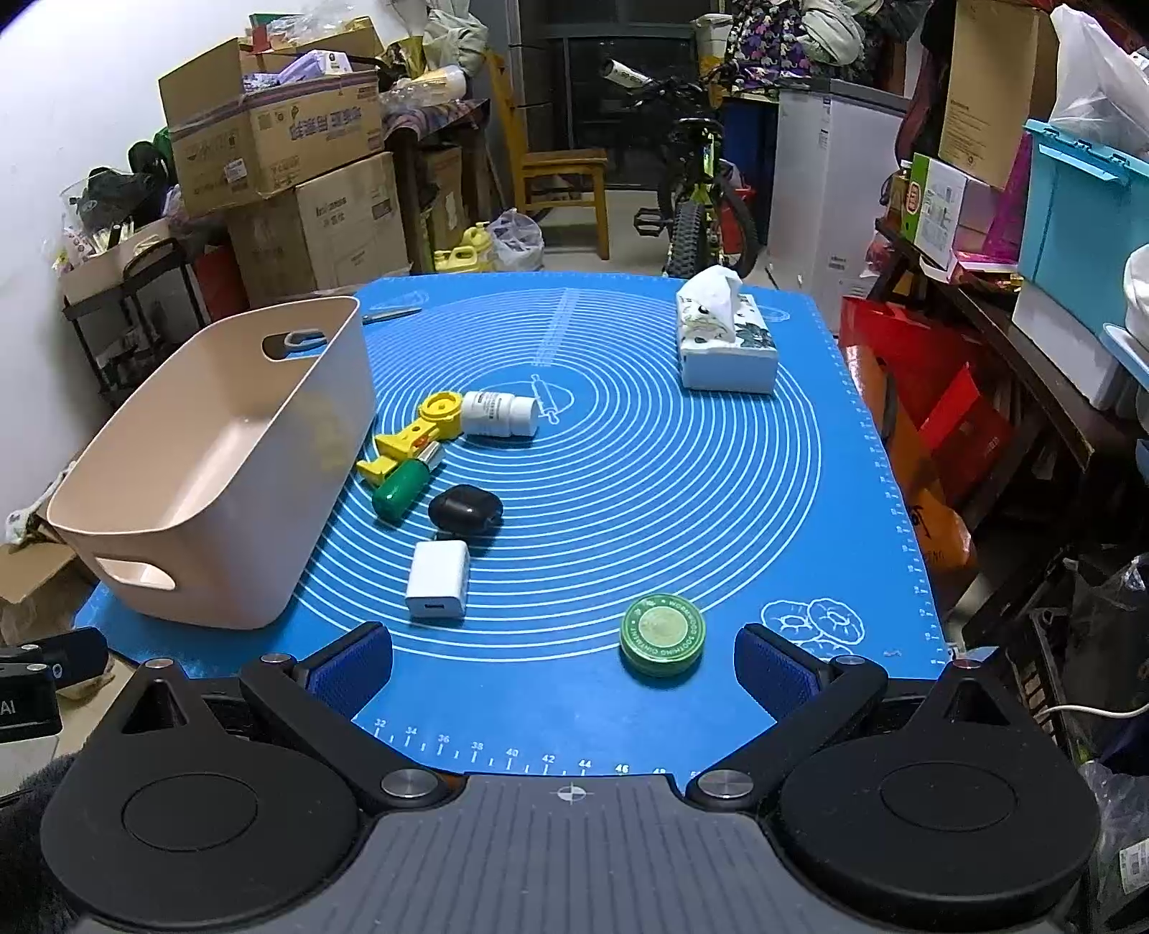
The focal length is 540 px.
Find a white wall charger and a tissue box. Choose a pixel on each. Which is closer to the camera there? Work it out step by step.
White wall charger: pixel (440, 565), depth: about 33.9 cm
Tissue box: pixel (744, 364), depth: about 47.7 cm
Depths: 33.9 < 47.7
Closer to the camera: white wall charger
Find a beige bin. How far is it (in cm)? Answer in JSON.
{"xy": [149, 488], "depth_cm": 37.2}
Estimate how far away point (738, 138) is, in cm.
171.5
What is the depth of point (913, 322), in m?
0.937
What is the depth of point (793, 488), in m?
0.409
